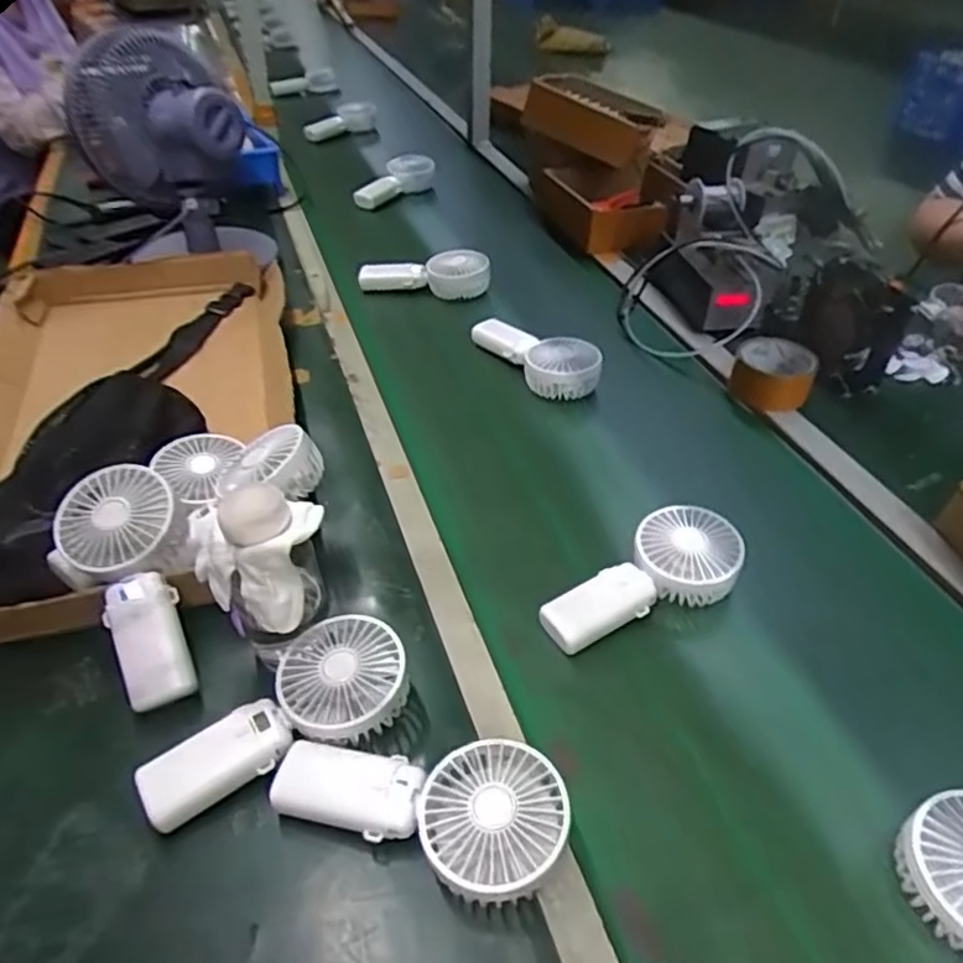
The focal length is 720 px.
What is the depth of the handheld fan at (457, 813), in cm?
45.0
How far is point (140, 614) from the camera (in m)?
0.522
